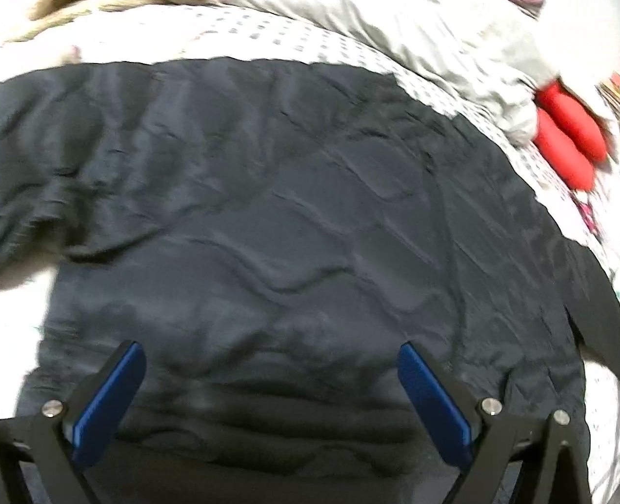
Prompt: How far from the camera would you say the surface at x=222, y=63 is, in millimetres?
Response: 261 mm or so.

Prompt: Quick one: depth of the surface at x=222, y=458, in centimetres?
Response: The camera is 13.2 cm from the surface at x=222, y=458.

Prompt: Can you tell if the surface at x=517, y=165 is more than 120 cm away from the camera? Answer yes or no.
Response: No

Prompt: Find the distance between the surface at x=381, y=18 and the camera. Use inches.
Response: Its depth is about 18.3 in.

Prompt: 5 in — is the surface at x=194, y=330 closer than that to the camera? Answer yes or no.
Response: No

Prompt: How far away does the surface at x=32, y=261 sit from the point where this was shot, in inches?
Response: The surface at x=32, y=261 sits about 6.5 in away.

